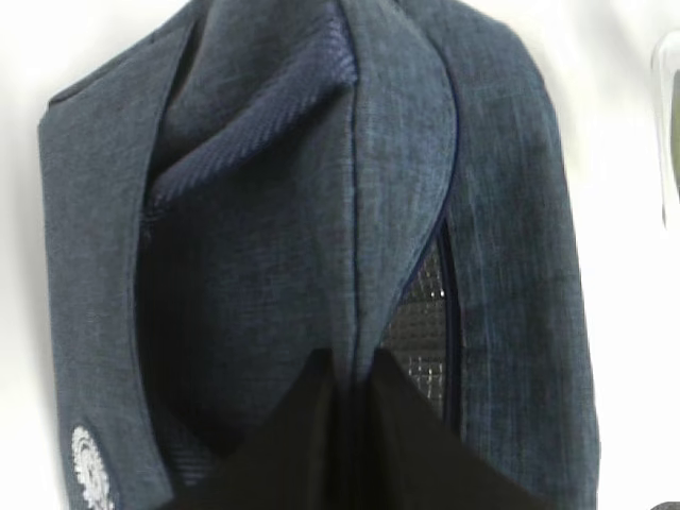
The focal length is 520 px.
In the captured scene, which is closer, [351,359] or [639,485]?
[351,359]

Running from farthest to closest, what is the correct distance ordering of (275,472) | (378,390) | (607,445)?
1. (607,445)
2. (378,390)
3. (275,472)

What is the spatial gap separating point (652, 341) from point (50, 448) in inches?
17.03

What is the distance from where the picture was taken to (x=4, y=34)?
305mm

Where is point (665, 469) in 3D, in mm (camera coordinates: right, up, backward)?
(254, -181, -411)

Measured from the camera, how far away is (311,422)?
83mm

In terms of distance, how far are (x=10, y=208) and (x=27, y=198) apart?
0.033ft

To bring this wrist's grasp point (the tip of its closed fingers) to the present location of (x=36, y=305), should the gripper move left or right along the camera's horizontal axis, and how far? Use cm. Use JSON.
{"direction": "left", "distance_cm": 16.5}

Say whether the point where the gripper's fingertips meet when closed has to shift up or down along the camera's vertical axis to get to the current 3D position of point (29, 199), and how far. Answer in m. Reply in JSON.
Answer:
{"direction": "up", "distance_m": 0.057}

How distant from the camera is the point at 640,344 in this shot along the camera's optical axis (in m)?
0.423

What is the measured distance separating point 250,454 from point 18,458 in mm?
255

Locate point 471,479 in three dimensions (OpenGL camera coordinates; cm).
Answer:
(1.7, -3.1, -6.8)

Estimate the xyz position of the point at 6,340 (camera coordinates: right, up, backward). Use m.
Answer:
(-0.174, -0.054, -0.275)

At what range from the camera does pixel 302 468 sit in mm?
70

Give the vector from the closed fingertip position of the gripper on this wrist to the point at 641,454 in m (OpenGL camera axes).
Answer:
(0.228, -0.131, -0.285)

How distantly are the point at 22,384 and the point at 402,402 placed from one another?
0.256m

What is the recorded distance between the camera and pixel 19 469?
0.265 m

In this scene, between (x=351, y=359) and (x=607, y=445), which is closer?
(x=351, y=359)

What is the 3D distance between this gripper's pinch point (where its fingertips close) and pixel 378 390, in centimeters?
2.8

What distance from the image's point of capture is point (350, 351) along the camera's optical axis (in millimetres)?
102

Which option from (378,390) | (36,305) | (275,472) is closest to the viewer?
(275,472)

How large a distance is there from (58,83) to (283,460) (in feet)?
1.013

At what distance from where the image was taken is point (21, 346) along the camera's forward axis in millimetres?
277

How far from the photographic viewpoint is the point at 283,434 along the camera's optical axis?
0.264 ft

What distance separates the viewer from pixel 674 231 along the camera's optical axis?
455 mm

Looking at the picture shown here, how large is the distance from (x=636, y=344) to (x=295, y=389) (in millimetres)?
410
